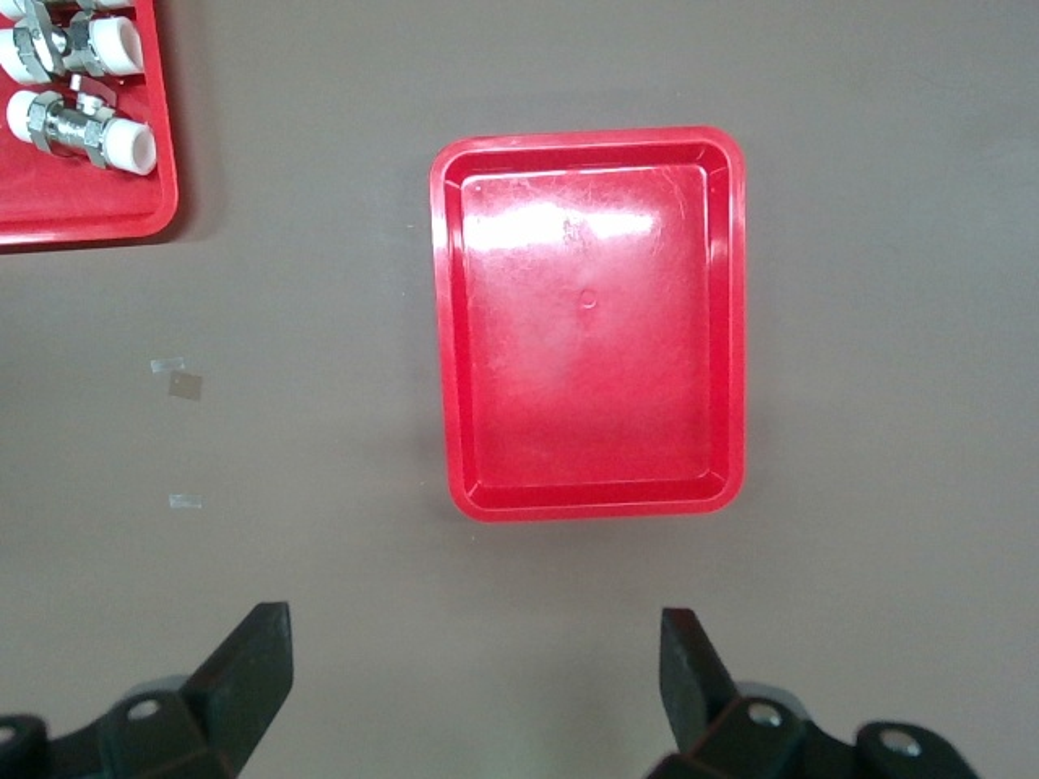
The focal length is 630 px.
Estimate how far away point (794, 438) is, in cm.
58.0
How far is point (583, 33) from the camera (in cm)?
53.2
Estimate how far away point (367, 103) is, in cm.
54.4
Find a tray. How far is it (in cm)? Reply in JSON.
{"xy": [590, 247], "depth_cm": 55.5}
